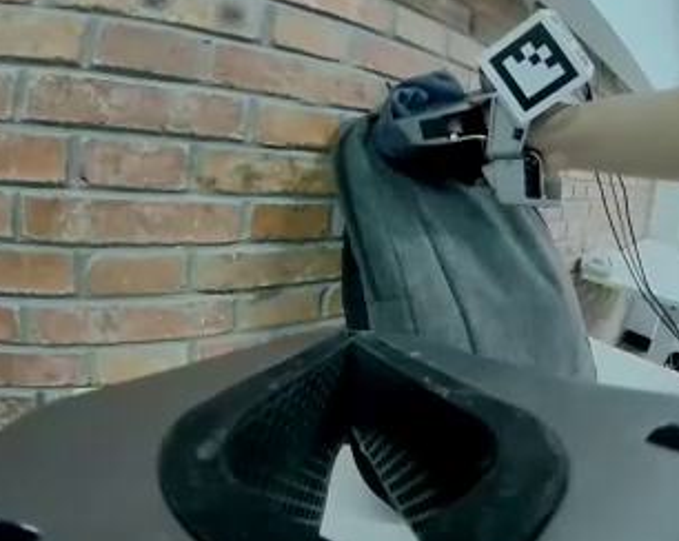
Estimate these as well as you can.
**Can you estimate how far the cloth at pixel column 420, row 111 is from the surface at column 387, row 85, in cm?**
Looks like 17.1 cm.

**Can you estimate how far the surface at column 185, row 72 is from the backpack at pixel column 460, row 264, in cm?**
Looks like 33.4 cm.

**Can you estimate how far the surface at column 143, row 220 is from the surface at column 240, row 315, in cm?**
Looks like 16.7 cm.

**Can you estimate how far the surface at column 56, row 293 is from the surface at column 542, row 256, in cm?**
Looks like 52.0 cm.

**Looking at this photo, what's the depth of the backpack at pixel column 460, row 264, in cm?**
Its depth is about 29.2 cm.

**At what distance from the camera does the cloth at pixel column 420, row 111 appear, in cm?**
Roughly 27.9 cm.

